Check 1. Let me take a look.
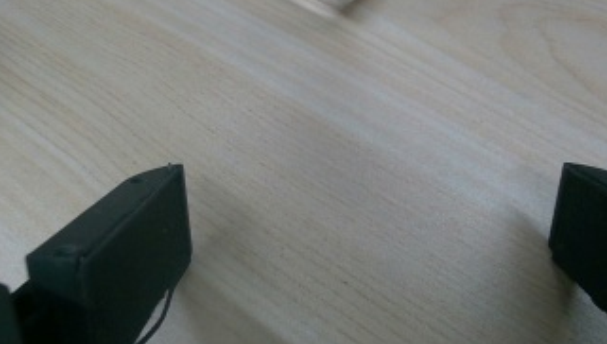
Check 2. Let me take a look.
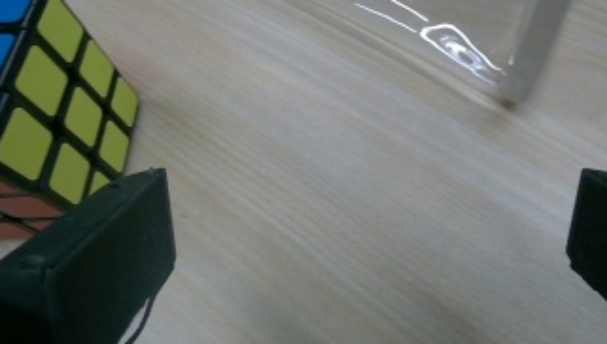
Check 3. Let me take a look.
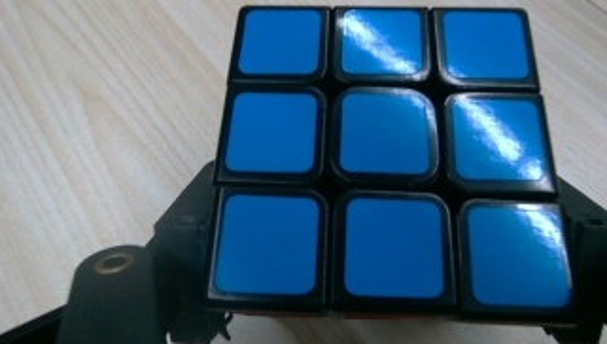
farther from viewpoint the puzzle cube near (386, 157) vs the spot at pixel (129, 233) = spot at pixel (129, 233)
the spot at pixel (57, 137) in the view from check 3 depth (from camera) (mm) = 137
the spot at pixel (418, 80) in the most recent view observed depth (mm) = 70
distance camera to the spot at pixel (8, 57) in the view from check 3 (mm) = 149
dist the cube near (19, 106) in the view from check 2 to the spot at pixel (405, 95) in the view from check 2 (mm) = 123
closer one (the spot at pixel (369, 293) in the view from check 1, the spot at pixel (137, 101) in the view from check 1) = spot at pixel (369, 293) in the view from check 1
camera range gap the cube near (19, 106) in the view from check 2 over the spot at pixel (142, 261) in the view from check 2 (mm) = 28
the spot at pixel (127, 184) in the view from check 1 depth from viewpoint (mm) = 78
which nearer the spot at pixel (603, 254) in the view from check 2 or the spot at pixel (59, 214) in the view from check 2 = spot at pixel (603, 254) in the view from check 2
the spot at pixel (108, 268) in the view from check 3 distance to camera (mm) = 67
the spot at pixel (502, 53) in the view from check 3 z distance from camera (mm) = 70
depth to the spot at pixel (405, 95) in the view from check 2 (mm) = 159
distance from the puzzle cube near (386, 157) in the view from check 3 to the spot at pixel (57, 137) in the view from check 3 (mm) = 117
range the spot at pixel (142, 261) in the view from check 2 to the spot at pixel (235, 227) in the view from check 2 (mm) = 65
